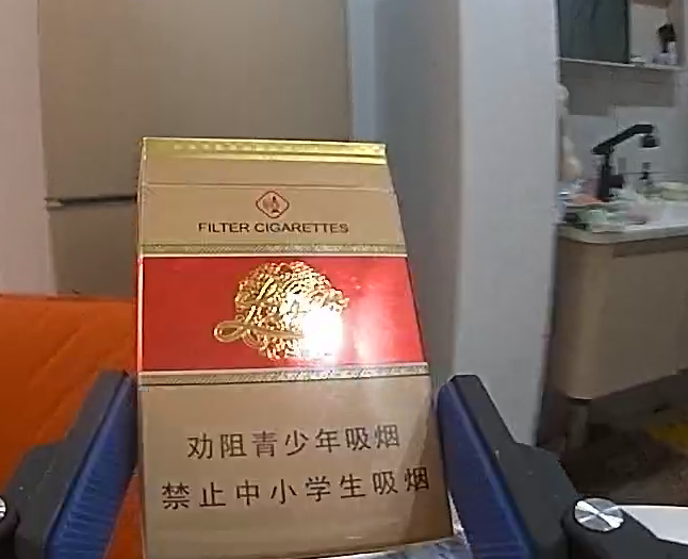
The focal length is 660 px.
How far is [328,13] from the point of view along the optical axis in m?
1.020

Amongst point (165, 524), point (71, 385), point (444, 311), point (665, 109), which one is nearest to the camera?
point (165, 524)

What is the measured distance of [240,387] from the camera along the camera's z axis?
0.111m

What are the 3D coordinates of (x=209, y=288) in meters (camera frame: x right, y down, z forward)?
(-0.024, 0.002, 0.117)

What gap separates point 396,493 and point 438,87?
128.4 cm

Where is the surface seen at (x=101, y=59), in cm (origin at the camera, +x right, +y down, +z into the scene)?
(-37.2, -33.8, 92.0)

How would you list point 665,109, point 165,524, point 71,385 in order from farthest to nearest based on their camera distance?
point 665,109, point 71,385, point 165,524

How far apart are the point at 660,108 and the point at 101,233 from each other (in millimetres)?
1754

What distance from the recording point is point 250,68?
100.0 cm

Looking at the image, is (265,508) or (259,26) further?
(259,26)

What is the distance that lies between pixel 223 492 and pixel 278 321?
32mm

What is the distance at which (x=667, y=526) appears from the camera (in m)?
0.527

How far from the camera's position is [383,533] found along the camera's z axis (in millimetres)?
107

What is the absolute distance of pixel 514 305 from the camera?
1363 millimetres

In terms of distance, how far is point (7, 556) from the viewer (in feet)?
0.222

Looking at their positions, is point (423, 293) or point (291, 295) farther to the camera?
point (423, 293)

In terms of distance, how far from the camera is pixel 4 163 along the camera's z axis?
134.5 centimetres

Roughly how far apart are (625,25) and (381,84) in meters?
0.818

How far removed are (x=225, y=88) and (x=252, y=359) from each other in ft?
3.122

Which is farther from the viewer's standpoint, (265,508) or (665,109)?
(665,109)

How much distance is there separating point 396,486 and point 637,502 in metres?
1.895

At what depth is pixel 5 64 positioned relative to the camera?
1290 mm

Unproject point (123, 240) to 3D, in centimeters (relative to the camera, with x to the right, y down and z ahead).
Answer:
(-35.1, -6.0, 100.0)
